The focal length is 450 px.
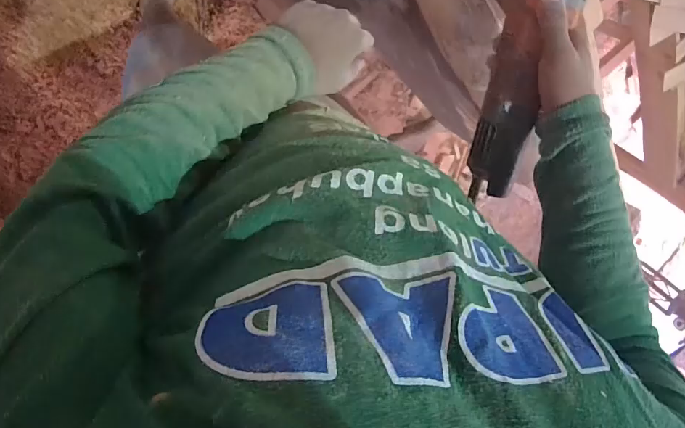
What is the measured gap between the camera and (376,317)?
186 millimetres

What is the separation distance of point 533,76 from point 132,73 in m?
0.55

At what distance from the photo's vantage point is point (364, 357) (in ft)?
0.54

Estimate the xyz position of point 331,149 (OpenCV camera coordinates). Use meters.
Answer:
(-0.007, -0.043, 0.298)

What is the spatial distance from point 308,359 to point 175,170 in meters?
0.18

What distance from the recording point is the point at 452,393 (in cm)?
16.3

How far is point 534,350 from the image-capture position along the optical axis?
7.51 inches

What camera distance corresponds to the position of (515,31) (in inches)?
13.99

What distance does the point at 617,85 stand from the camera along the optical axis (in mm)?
2755

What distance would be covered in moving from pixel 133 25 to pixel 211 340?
1041 mm

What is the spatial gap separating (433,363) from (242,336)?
0.254 feet

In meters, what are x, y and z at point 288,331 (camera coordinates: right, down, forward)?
(-0.021, 0.046, 0.170)

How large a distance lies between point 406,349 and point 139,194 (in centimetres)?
19.2

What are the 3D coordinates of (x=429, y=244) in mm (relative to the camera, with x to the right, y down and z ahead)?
(44, 16, 226)

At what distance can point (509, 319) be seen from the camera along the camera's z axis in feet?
0.68

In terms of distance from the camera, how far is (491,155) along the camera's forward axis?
41.2cm

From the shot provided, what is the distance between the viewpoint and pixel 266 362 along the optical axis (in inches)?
6.13
